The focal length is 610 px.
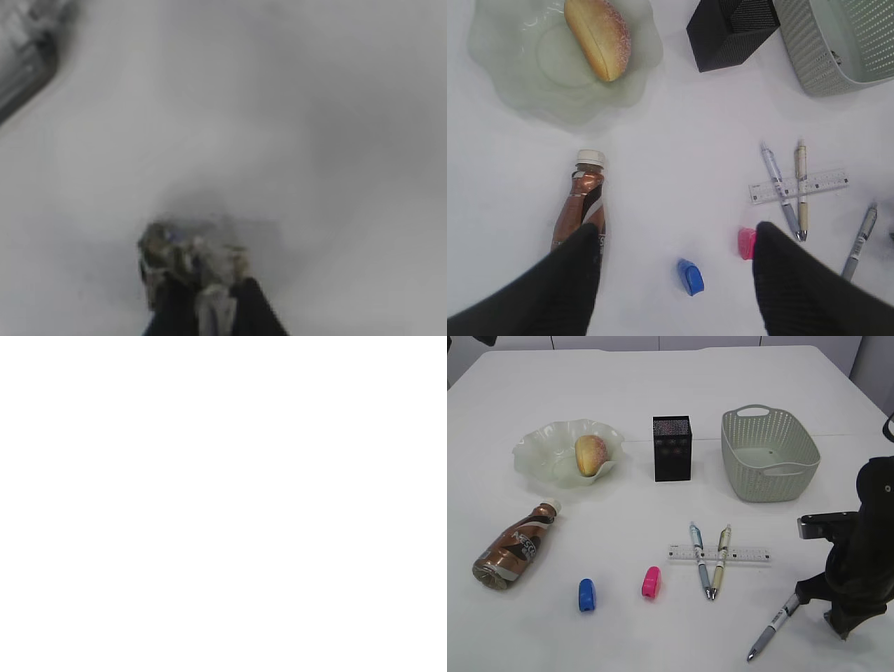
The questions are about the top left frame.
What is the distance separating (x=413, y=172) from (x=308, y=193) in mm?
20

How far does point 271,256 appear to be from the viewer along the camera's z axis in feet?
0.402

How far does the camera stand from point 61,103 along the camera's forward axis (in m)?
0.108

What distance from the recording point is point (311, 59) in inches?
4.15

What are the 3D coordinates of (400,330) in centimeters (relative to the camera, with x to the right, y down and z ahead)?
(3.8, 3.5, 13.1)

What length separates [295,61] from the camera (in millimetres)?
106

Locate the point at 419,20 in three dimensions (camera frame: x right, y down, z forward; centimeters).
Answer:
(3.3, -2.5, 10.3)

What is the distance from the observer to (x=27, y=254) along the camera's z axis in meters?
0.121

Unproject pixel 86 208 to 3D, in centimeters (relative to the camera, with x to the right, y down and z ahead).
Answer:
(-2.6, 0.8, 11.7)

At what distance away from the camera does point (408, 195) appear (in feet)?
0.385

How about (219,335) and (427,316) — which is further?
(427,316)

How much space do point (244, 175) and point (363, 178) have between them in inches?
0.88

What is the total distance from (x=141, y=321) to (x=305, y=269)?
3.6 centimetres

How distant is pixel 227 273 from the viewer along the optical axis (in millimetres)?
114

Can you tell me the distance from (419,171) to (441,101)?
14 millimetres

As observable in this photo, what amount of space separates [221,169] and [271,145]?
11 millimetres

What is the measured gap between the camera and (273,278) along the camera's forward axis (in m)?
0.125

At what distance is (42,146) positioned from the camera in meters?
0.111

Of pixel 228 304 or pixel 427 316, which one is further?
pixel 427 316

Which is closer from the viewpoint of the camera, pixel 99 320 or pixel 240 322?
pixel 240 322
